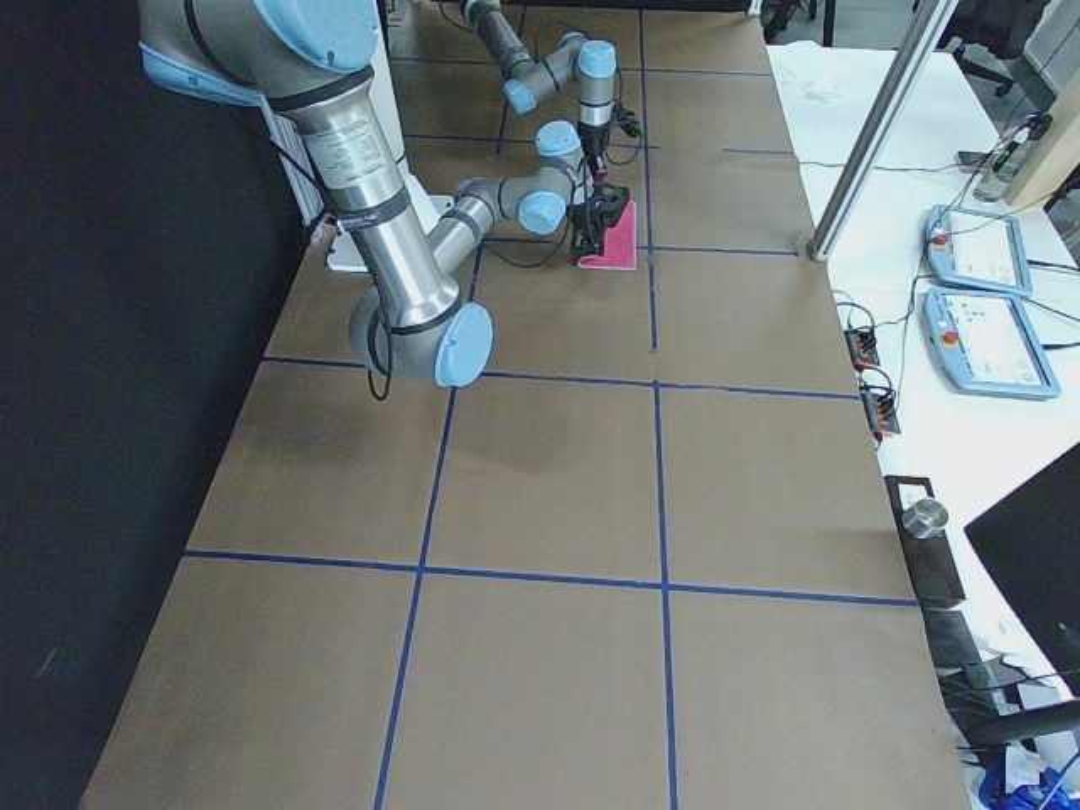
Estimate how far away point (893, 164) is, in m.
1.831
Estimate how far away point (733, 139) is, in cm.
172.1
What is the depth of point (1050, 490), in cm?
83.7
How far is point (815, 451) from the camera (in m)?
1.151
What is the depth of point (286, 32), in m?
0.563
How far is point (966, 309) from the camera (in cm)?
146.6
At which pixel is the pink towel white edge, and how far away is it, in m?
(620, 253), 1.435 m
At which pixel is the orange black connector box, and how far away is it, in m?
(861, 341), 1.381 m
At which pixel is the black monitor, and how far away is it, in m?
(1030, 542), 0.882 m
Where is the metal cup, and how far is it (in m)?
(922, 518), 1.081 m
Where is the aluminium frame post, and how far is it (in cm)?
(922, 31), 102.4 cm
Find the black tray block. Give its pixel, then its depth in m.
(930, 564), 1.066 m
